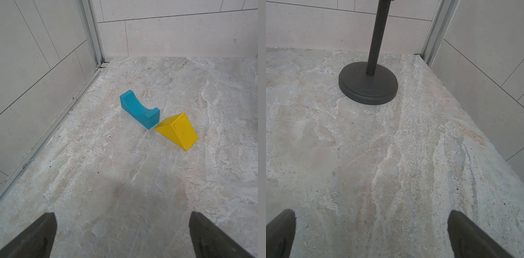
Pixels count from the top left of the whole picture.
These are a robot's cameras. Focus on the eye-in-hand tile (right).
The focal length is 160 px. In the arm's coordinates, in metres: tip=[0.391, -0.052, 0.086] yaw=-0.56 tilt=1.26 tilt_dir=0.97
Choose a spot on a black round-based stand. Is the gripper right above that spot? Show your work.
Black round-based stand: at (368, 83)
Where the gripper would land: (363, 244)
Offset right in the picture ≈ -0.005 m, after correcting for the viewing angle (in raw pixels, the point is right of the landing spot)
Offset up in the picture ≈ 0.214 m
Picture right, in the arm's axes = (cos(yaw), sin(yaw)) = (cos(-0.56), sin(-0.56)) = (0.847, -0.531)
Picture up, in the arm's axes = (-sin(yaw), cos(yaw)) = (0.531, 0.847)
Move = offset right · picture right + offset up · picture up = -0.005 · (0.847, -0.531) + 0.214 · (0.531, 0.847) = (0.109, 0.184) m
New position = tip + move = (0.391, -0.052) + (0.109, 0.184) = (0.500, 0.132) m
Length of the move = √(0.109² + 0.184²) = 0.214 m
Lined up (within 0.02 m)? 0.214 ≥ 0.02, so no
